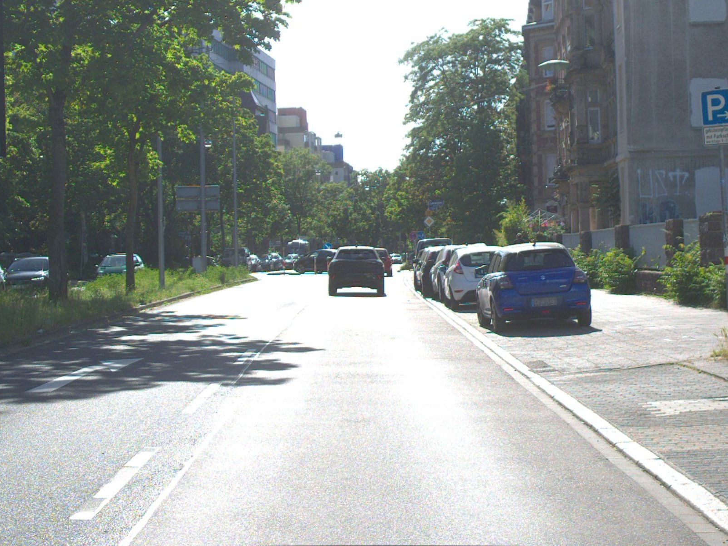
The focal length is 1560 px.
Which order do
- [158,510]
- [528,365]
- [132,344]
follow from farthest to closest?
[132,344] > [528,365] > [158,510]

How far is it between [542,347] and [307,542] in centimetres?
1561

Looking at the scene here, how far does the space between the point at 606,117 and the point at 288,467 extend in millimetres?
52814

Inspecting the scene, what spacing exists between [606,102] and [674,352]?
42.3m

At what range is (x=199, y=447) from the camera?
1183 centimetres

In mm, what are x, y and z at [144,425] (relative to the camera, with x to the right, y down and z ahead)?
(-1825, 1262, 12984)

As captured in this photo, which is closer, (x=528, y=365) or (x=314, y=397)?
(x=314, y=397)

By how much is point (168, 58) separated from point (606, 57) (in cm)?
3216

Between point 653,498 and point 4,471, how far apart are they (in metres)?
4.30

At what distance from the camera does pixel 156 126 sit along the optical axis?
141ft

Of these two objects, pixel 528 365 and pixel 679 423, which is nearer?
pixel 679 423

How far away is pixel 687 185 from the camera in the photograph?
54657mm

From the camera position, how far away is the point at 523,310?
2690 cm

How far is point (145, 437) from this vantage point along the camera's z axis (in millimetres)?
12180

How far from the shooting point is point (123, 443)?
39.0 ft

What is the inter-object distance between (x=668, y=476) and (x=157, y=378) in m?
8.21

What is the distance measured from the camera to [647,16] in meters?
54.6

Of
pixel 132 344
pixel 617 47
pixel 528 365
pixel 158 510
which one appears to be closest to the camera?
pixel 158 510

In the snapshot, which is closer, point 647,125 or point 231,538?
point 231,538

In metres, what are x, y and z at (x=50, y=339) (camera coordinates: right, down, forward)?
(-4.88, 1.03, 24.34)

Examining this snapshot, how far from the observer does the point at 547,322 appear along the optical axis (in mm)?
29428

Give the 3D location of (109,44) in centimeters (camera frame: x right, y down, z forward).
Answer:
(-517, -463, 3178)

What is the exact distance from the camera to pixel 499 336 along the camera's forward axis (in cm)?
2601
